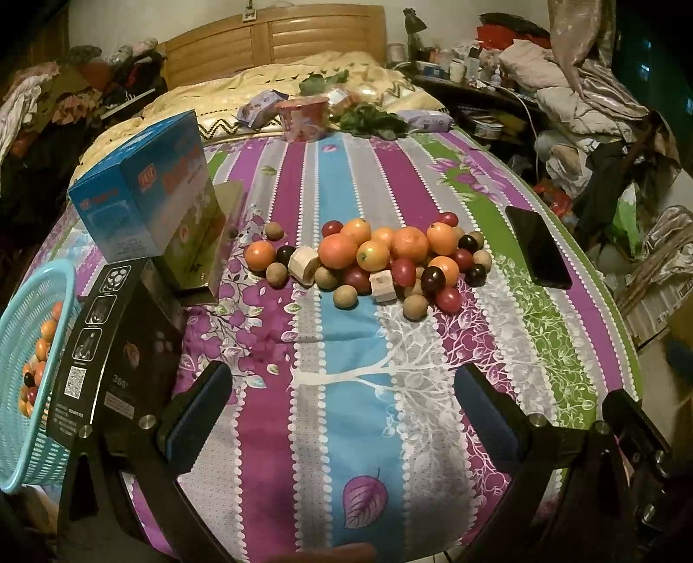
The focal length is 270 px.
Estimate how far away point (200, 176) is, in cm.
28.3
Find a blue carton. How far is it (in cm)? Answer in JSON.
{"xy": [147, 200], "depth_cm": 17.7}
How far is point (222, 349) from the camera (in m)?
0.241
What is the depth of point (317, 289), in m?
0.294
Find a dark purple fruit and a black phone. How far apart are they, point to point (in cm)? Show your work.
Dark purple fruit: at (432, 278), depth ~ 25.6 cm
Black phone: at (547, 268), depth ~ 28.7 cm
Difference across the image ~ 18.9 cm
Depth difference = 28.7 - 25.6 = 3.1 cm
Straight-line distance = sqrt(difference across the image**2 + depth difference**2) = sqrt(18.9**2 + 3.1**2) = 19.2 cm
